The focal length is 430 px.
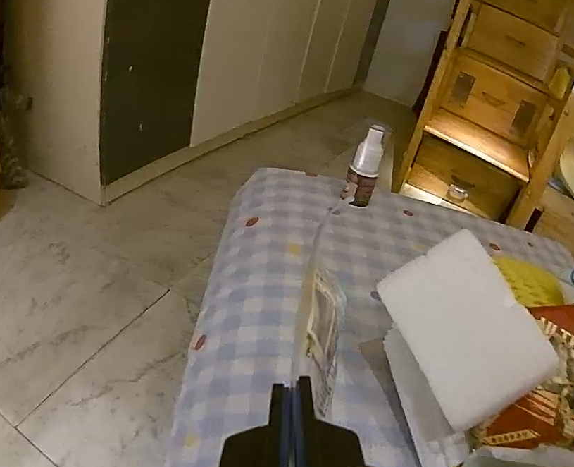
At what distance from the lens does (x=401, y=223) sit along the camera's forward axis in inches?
18.63

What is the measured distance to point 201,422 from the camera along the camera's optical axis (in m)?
0.245

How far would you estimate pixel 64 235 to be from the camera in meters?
0.992

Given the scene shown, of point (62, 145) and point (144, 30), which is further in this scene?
point (62, 145)

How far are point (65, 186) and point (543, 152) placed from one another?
1.496 meters

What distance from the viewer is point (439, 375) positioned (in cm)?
21.2

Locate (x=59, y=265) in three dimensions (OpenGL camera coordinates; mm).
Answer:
(-526, -60, -906)

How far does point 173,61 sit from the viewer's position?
43.88 inches

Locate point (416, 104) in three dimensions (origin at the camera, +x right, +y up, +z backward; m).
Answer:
(0.820, 0.846, -2.622)

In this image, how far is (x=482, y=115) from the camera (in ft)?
5.230

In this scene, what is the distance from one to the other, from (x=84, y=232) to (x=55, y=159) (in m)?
0.284

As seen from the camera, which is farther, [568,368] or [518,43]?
[518,43]

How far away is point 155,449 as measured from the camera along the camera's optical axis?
609 millimetres

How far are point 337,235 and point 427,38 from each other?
2.569 meters

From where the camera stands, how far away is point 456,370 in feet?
0.686

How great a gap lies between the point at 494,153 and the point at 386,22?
62.96 inches

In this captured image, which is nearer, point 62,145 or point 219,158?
point 62,145

